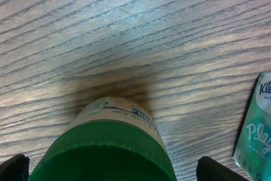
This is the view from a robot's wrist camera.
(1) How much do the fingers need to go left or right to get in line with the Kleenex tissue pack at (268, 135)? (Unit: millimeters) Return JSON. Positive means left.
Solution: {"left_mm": -97}
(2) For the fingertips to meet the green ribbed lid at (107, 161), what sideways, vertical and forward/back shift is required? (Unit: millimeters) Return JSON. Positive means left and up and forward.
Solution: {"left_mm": 3, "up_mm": 21, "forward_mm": -20}
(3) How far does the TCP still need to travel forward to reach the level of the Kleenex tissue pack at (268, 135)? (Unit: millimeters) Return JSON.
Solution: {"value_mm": 28}
